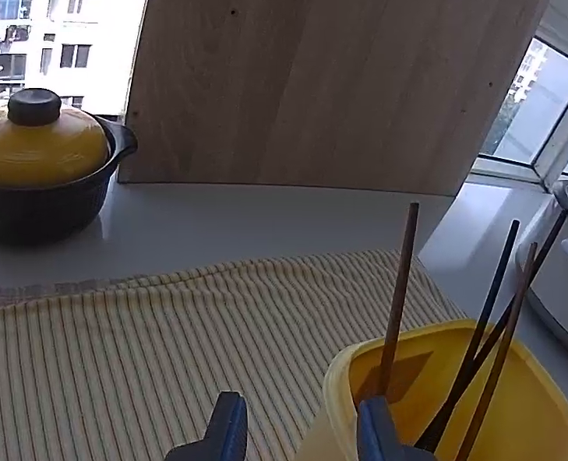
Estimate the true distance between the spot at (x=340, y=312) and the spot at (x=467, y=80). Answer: 0.414m
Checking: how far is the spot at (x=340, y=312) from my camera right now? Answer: 0.445m
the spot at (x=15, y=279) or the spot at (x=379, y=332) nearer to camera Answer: the spot at (x=15, y=279)
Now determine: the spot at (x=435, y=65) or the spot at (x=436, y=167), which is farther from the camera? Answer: the spot at (x=436, y=167)
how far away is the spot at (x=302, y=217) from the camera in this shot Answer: 0.573m
